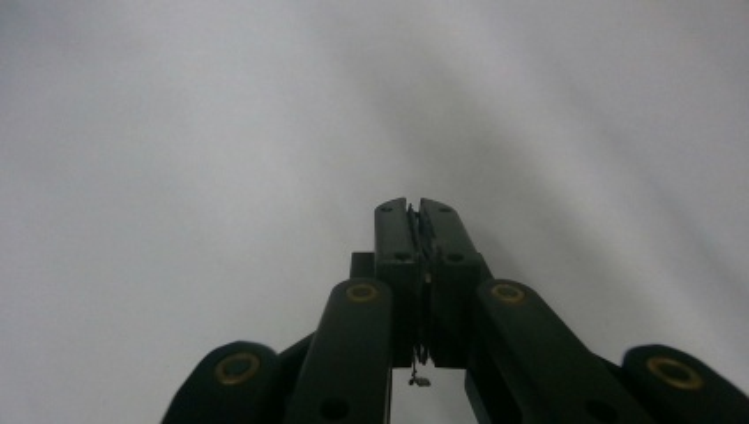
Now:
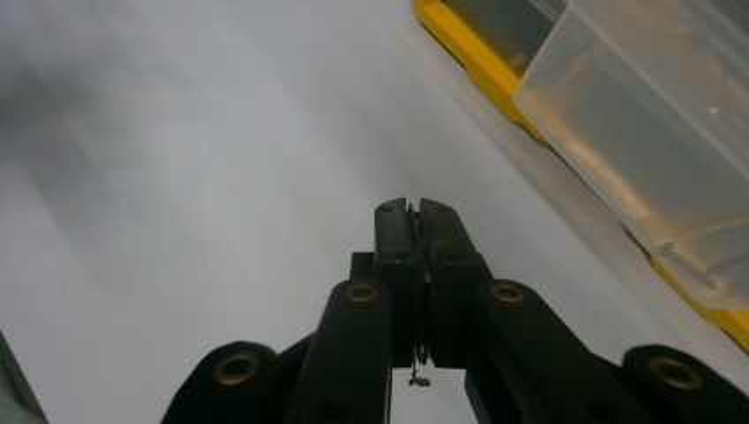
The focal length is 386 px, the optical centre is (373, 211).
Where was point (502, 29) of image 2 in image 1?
out of view
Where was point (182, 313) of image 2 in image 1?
[155, 206]
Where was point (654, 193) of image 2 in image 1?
out of view
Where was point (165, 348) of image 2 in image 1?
[127, 263]
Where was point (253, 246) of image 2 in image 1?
[273, 98]
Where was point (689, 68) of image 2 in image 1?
out of view
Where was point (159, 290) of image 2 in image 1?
[116, 168]
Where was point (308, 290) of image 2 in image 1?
[368, 175]
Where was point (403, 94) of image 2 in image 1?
out of view
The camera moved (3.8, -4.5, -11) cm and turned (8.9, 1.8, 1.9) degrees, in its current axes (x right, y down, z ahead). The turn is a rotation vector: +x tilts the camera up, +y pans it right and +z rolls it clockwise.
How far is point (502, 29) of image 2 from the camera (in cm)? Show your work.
Same point in image 1: out of view, so can't triangulate
Estimated depth ≈ 26.2 cm
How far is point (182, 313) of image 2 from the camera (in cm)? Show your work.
Same point in image 1: (155, 206)
Lens distortion: small
With the camera's turn undone = (155, 206) rotated by (-8.9, -1.8, -1.9) degrees = (137, 275)
Parallax in x = 137 - 182 = -45 px
Pixels from centre = 137 - 373 = -236 px
Depth = (focal length * move right - pixels from centre * move ahead) / parallax = (386 * 3.8 - (-236) * (-11)) / (-45) = (1466.8 - 2596) / (-45) = -1129.2 / (-45) = 25.1 cm
